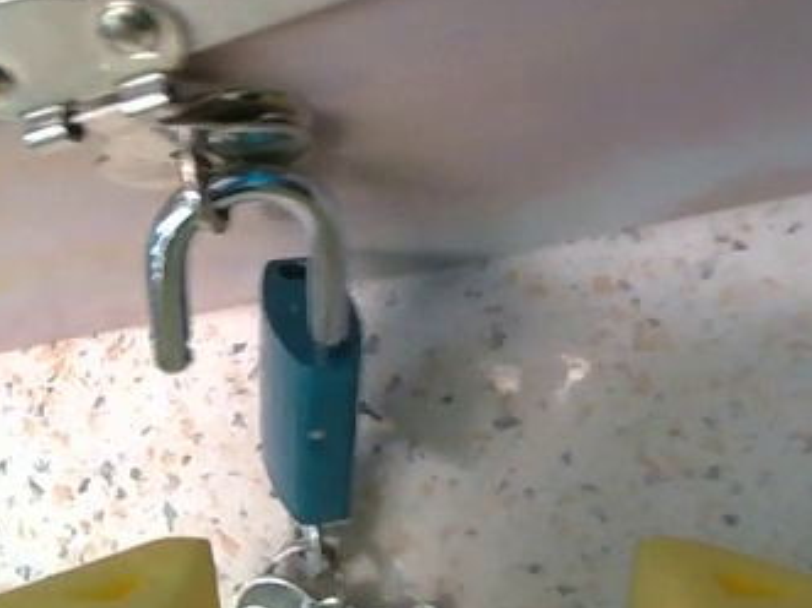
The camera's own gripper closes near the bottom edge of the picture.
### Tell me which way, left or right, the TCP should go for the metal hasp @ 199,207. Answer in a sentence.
To center on the metal hasp @ 199,207, the arm must translate left.

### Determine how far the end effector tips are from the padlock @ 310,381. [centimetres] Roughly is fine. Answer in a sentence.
The gap from the gripper tips to the padlock @ 310,381 is around 3 cm.

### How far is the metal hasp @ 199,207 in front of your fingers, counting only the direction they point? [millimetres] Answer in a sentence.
The fingertips would draw level with the metal hasp @ 199,207 after a forward move of 16 mm.

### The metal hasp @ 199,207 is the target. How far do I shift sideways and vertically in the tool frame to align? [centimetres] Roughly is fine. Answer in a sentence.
The alignment correction needed for the metal hasp @ 199,207 in the gripper's frame is 2 cm to the left and 3 cm up.

